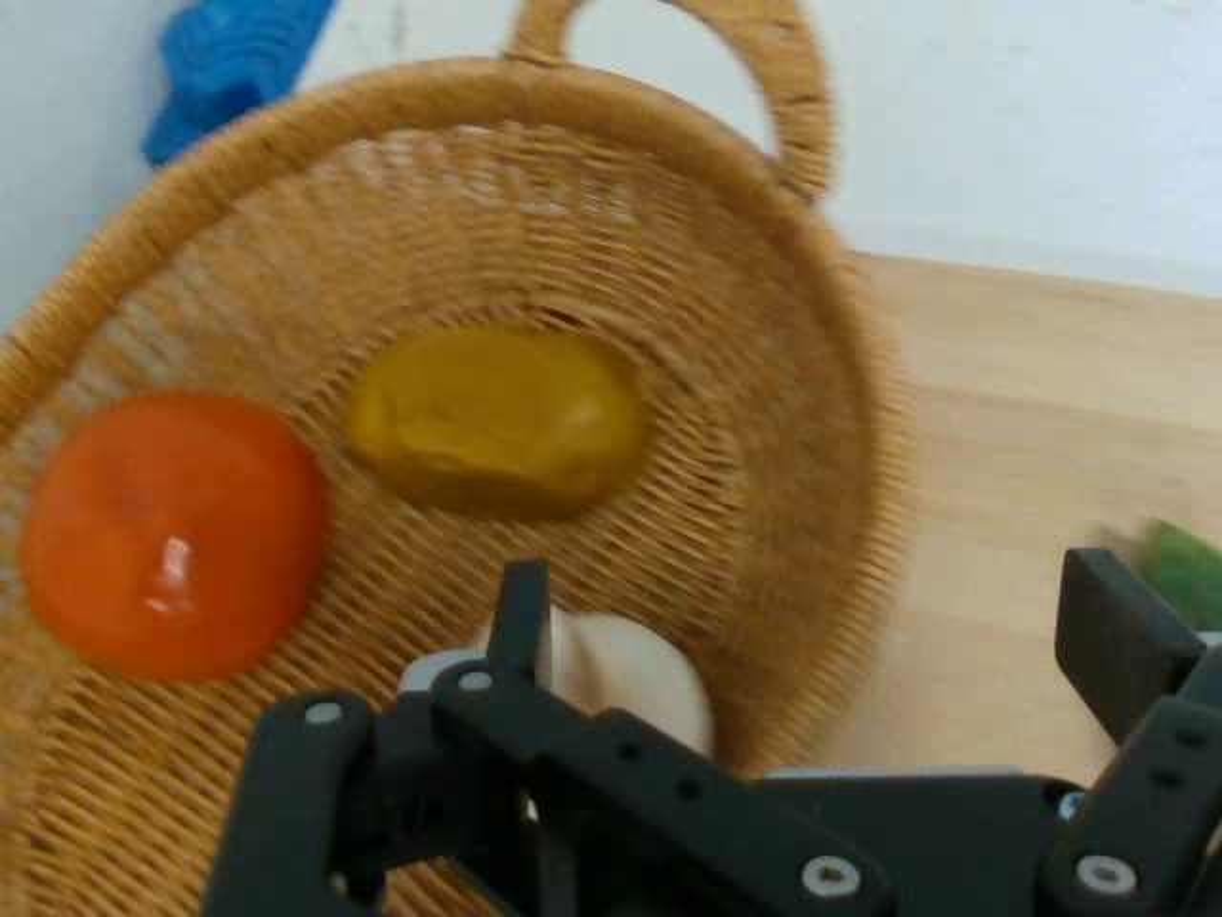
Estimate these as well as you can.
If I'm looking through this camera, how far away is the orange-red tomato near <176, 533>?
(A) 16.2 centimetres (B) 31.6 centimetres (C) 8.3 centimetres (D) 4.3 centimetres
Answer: (B)
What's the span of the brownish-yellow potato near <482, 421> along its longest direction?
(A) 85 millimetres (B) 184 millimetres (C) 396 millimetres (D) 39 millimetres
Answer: (A)
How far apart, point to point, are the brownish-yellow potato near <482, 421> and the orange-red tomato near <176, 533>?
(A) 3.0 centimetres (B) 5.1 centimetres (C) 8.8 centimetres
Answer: (C)
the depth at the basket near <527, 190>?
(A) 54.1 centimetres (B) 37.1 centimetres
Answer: (B)
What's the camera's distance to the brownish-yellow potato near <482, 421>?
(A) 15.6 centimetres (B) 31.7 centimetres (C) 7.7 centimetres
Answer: (B)
